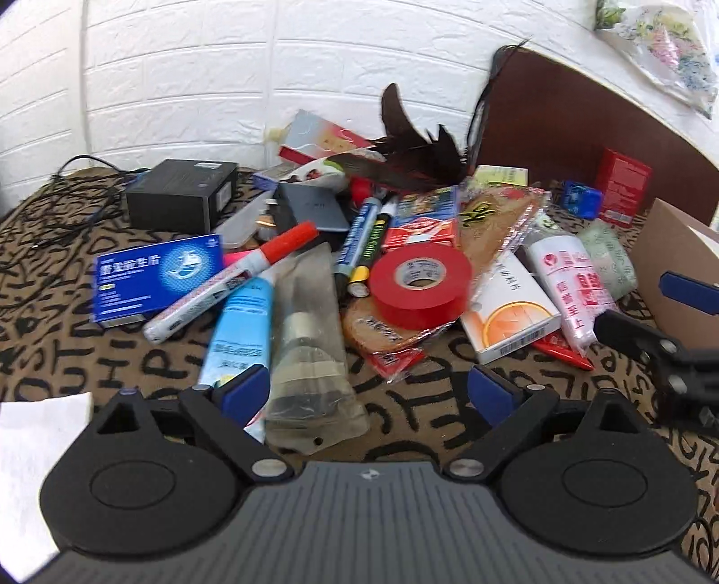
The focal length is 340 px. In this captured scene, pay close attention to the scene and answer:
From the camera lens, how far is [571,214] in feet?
1.604

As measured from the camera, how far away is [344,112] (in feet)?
1.419

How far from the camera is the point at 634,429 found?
0.205 ft

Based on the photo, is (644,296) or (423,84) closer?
(644,296)

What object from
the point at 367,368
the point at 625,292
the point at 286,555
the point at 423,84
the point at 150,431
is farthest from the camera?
the point at 423,84

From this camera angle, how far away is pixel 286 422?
170 mm

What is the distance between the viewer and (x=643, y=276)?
1.056 ft

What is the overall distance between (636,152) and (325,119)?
0.592m

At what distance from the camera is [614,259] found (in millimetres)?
303

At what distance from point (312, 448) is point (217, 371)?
7.3 cm

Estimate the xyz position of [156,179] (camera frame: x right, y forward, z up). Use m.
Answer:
(-0.229, 0.298, 0.121)

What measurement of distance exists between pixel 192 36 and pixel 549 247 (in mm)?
510

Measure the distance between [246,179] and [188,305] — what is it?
274 mm

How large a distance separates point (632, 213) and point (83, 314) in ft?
2.653

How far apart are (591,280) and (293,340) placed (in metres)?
0.242

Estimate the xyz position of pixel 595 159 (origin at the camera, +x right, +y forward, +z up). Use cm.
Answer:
(41.5, 47.8, 24.0)

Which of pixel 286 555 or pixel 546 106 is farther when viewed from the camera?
pixel 546 106

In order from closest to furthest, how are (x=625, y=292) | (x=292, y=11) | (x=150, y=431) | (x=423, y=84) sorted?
(x=150, y=431)
(x=625, y=292)
(x=292, y=11)
(x=423, y=84)

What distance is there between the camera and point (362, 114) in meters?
0.438

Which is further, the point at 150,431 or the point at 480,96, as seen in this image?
the point at 480,96

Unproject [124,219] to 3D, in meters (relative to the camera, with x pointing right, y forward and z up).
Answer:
(-0.274, 0.300, 0.080)

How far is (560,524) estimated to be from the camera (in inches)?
1.58

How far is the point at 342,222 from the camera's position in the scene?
28.4cm
